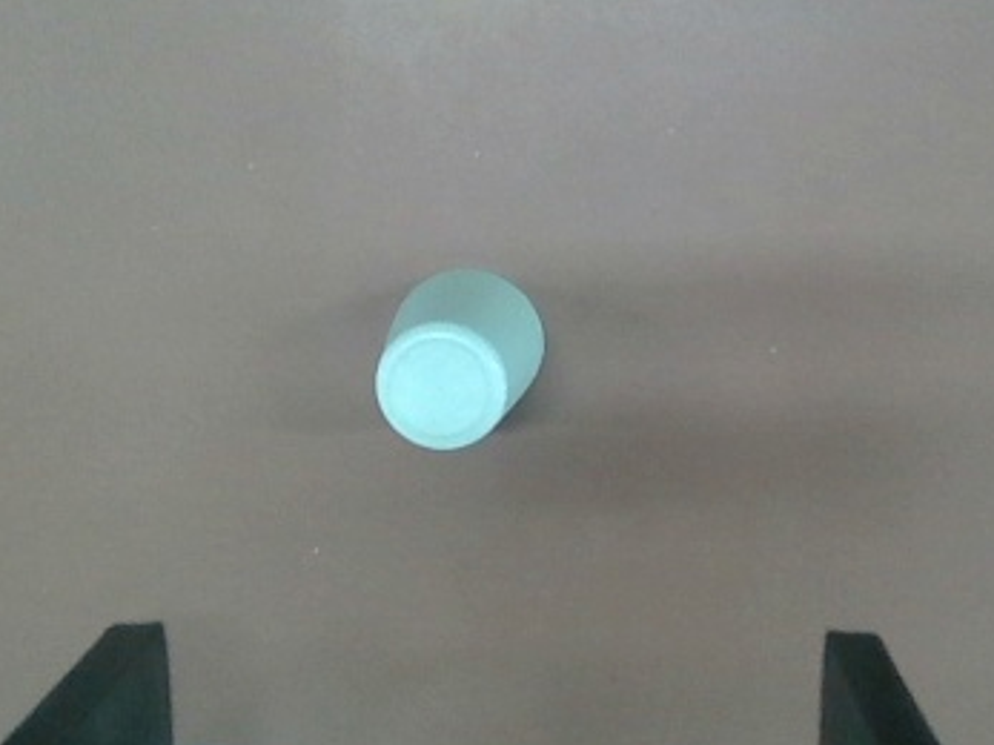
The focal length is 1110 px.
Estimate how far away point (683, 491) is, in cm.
56.2
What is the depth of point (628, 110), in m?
0.53
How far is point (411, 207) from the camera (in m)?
0.54
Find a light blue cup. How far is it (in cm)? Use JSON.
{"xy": [462, 356], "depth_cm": 46.9}
